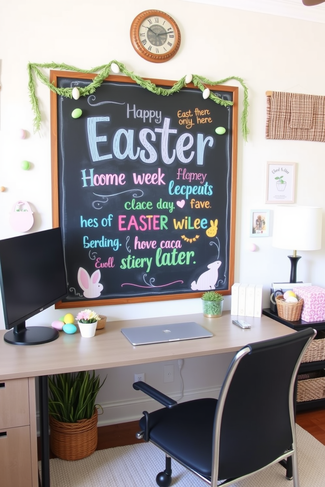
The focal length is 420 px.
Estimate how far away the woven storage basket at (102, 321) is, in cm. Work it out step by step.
Opposite edges: (102, 315), (99, 329)
Physical span ≈ 8.1 cm
Span in pixels = √((102 - 99)² + (329 - 315)²) = 14 px
Distance from the camera = focal length × physical span / span in pixels = 420 × 8.1 / 14 = 243.0 cm
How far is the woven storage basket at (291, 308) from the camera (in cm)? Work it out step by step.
Opposite edges: (276, 303), (303, 303)
Physical span ≈ 16.4 cm
Span in pixels = 303 - 276 = 27 px
Distance from the camera = focal length × physical span / span in pixels = 420 × 16.4 / 27 = 255.1 cm
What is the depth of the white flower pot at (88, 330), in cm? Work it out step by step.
Opposite edges: (77, 322), (97, 322)
Physical span ≈ 9.8 cm
Span in pixels = 97 - 77 = 20 px
Distance from the camera = focal length × physical span / span in pixels = 420 × 9.8 / 20 = 205.8 cm
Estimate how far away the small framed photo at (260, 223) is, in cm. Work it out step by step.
Opposite edges: (260, 209), (260, 237)
Physical span ≈ 17.5 cm
Span in pixels = 237 - 209 = 28 px
Distance from the camera = focal length × physical span / span in pixels = 420 × 17.5 / 28 = 262.5 cm
